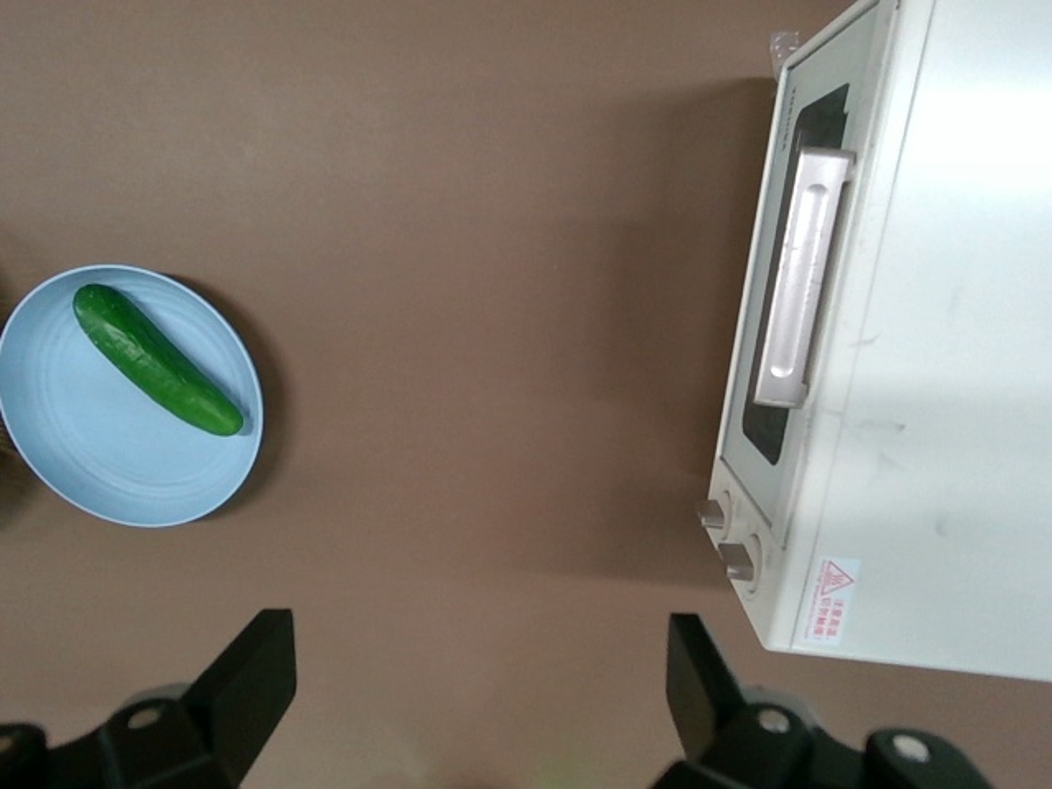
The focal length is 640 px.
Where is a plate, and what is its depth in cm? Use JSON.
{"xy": [101, 461], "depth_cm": 56.3}
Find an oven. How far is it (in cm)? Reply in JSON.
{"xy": [972, 327], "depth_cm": 31.0}
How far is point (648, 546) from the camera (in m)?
0.574
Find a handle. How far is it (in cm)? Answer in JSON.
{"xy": [801, 280], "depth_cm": 32.6}
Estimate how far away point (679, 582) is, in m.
0.582
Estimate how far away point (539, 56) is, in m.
0.477
